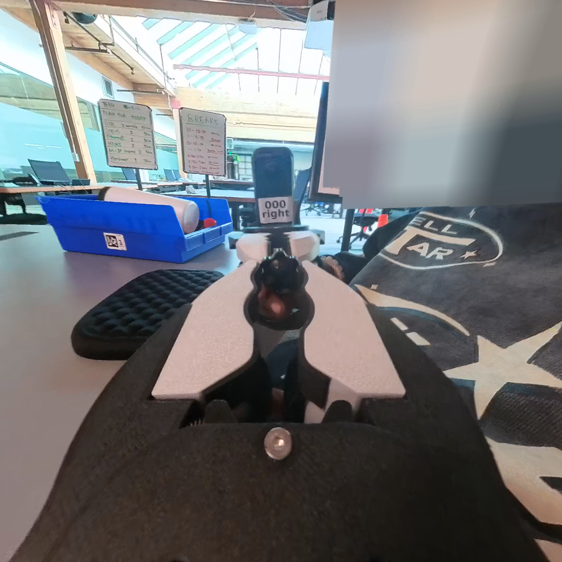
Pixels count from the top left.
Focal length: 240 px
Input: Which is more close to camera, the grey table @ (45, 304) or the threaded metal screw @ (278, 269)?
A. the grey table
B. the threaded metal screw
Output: B
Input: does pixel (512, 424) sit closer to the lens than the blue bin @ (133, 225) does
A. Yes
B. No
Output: A
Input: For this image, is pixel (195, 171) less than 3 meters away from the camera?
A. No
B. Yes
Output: B
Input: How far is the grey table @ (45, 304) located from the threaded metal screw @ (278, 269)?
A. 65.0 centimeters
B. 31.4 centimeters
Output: B
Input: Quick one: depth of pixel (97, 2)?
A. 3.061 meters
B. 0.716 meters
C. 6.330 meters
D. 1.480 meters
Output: A
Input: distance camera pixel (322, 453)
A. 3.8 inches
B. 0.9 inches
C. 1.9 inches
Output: C
